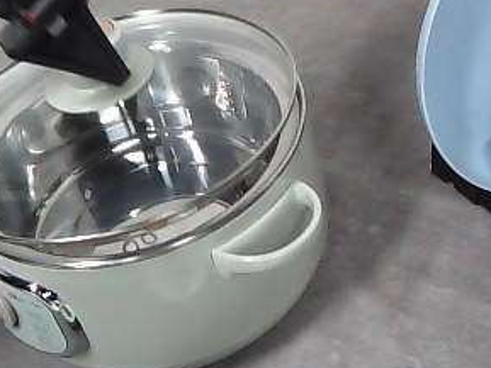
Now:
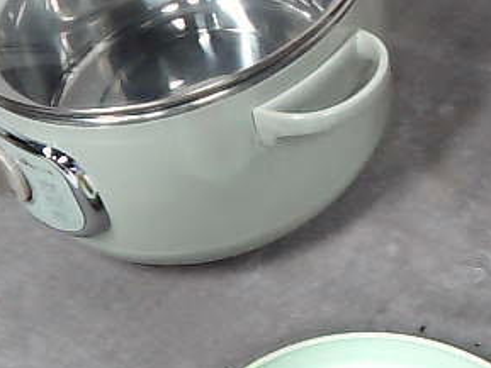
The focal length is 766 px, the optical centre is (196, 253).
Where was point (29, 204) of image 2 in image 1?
[16, 329]
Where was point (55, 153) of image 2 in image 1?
[40, 289]
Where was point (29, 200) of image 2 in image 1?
[16, 326]
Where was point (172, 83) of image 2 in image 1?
[137, 209]
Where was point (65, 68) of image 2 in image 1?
[39, 203]
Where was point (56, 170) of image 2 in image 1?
[41, 303]
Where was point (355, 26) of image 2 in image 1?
[293, 177]
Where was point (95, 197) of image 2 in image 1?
[75, 320]
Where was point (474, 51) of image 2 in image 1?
[397, 177]
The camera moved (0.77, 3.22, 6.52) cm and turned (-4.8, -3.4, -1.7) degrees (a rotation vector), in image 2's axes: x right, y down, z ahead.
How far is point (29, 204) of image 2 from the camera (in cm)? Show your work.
In image 1: (16, 329)
Lens distortion: small
With the camera's turn undone = (16, 329) rotated by (4.8, 3.4, 1.7) degrees = (63, 259)
Shift in y = 259 - 204 = 55 px
Pixels from centre = 259 - 253 = 6 px
Depth = (focal length · move down - pixels from centre · move ahead) / shift = (766 · 3.22 - 6 · 6.52) / 55 = (2466.52 - 39.12) / 55 = 2427.4 / 55 = 44.1 cm
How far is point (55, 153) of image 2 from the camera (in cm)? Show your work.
In image 1: (40, 289)
Lens distortion: small
With the camera's turn undone = (40, 289) rotated by (4.8, 3.4, 1.7) degrees = (87, 221)
Shift in y = 221 - 153 = 68 px
Pixels from centre = 221 - 253 = -32 px
Depth = (focal length · move down - pixels from centre · move ahead) / shift = (766 · 3.22 - (-32) · 6.52) / 68 = (2466.52 - (-208.64)) / 68 = 2675.16 / 68 = 39.3 cm
